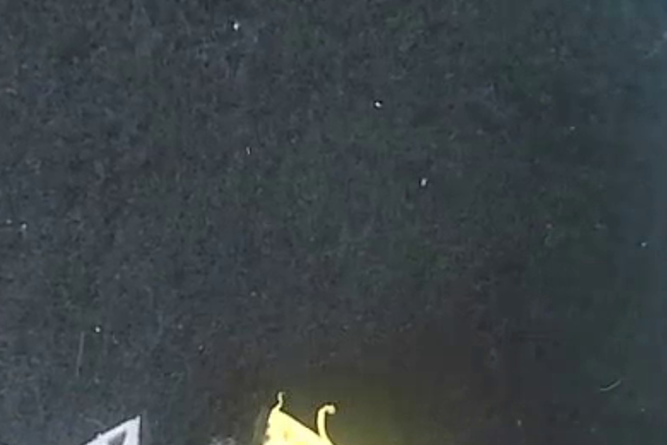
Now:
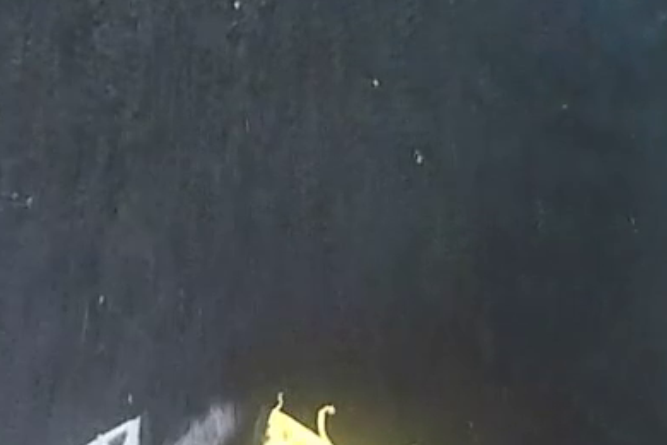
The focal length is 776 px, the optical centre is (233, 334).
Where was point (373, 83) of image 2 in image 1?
[376, 105]
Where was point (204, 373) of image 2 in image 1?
[207, 406]
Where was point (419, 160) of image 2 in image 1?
[424, 182]
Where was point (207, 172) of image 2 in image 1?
[208, 197]
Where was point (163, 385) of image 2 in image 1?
[164, 419]
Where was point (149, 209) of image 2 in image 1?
[148, 236]
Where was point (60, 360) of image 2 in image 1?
[56, 394]
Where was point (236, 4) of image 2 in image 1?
[236, 25]
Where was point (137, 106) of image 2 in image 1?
[135, 132]
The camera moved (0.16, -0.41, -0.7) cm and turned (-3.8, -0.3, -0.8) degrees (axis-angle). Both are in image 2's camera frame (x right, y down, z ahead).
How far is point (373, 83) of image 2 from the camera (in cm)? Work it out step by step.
Match in image 1: (376, 105)
Lens distortion: small
With the camera's turn undone = (376, 105) rotated by (3.8, 0.3, 0.8) degrees = (387, 50)
Shift in y = 50 - 83 = -33 px
Pixels from centre = 50 - 334 = -284 px
Depth = (focal length × move down - pixels from centre × move ahead) / shift = (776 × (-0.41) - (-284) × (-0.7)) / (-33) = (-318.16 - 198.8) / (-33) = -516.96 / (-33) = 15.7 cm
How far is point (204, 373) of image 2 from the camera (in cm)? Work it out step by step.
Match in image 1: (207, 406)
Lens distortion: small
With the camera's turn undone = (207, 406) rotated by (3.8, 0.3, 0.8) degrees = (211, 354)
Shift in y = 354 - 373 = -19 px
Pixels from centre = 354 - 334 = 20 px
Depth = (focal length × move down - pixels from centre × move ahead) / shift = (776 × (-0.41) - 20 × (-0.7)) / (-19) = (-318.16 - (-14)) / (-19) = -304.16 / (-19) = 16.0 cm
